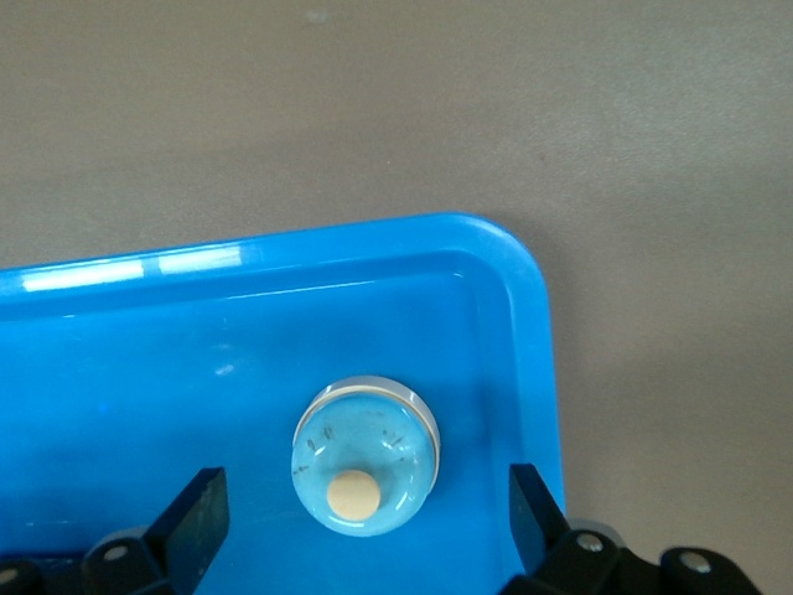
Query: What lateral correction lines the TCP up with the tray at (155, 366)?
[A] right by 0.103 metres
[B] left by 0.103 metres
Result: [B] left by 0.103 metres
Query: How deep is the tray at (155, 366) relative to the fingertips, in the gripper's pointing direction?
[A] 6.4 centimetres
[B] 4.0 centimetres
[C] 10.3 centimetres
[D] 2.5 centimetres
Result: [A] 6.4 centimetres
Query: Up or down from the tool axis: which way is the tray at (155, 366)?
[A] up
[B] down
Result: [A] up
